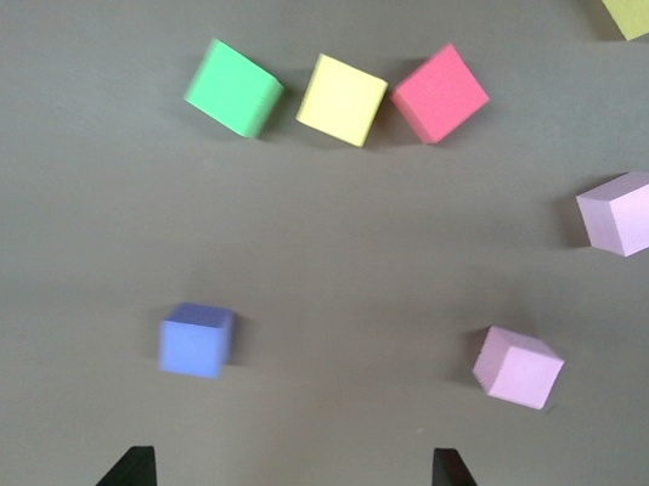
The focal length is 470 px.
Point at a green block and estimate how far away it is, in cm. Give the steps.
Location: (231, 90)
Endpoints: (198, 68), (269, 112)
Apparent size = √((269 - 198)² + (112 - 68)²) = 84 px
Physical size ≈ 7.7 cm
Distance = focal length · physical size / apparent size = 470 · 7.7 / 84 = 43.1 cm
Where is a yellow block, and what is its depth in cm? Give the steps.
Location: (342, 97)
Endpoints: (309, 87), (375, 115)
Apparent size = √((375 - 309)² + (115 - 87)²) = 72 px
Physical size ≈ 6.5 cm
Distance = focal length · physical size / apparent size = 470 · 6.5 / 72 = 42.4 cm
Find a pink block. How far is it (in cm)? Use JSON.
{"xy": [631, 213], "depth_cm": 44.3}
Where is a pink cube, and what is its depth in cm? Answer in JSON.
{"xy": [515, 369], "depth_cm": 49.6}
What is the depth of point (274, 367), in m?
0.569
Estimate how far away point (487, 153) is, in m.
0.492
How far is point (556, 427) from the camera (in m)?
0.582
